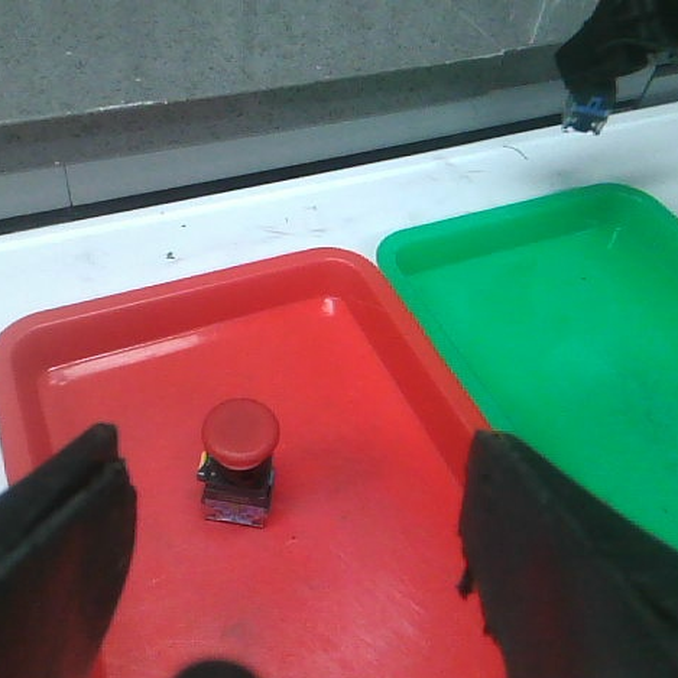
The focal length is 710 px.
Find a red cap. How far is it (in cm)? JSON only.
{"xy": [240, 432], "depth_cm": 34.6}
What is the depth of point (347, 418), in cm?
44.9
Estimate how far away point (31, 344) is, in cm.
44.0
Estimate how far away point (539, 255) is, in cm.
57.5
